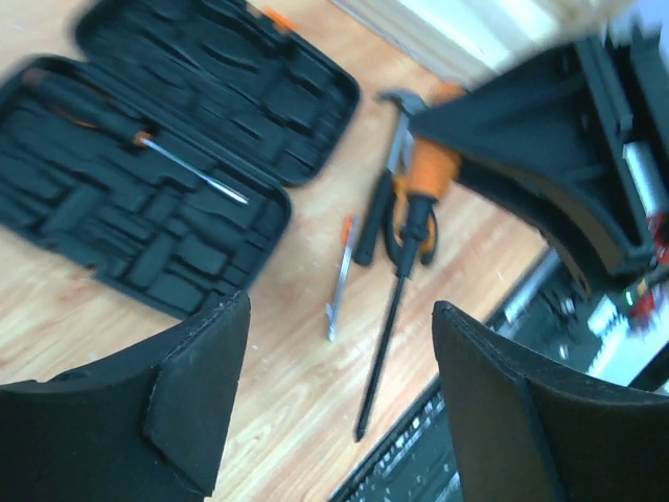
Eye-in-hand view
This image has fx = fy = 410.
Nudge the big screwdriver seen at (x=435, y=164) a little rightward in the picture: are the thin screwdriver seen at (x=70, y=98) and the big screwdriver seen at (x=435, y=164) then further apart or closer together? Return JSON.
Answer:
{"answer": "further apart"}
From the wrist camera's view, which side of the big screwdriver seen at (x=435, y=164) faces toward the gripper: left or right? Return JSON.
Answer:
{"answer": "left"}
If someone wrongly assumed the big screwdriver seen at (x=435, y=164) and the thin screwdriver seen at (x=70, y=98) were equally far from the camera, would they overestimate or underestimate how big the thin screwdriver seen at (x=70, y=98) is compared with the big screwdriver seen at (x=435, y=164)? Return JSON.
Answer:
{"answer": "underestimate"}
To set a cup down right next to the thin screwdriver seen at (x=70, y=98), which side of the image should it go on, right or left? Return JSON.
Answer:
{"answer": "left"}
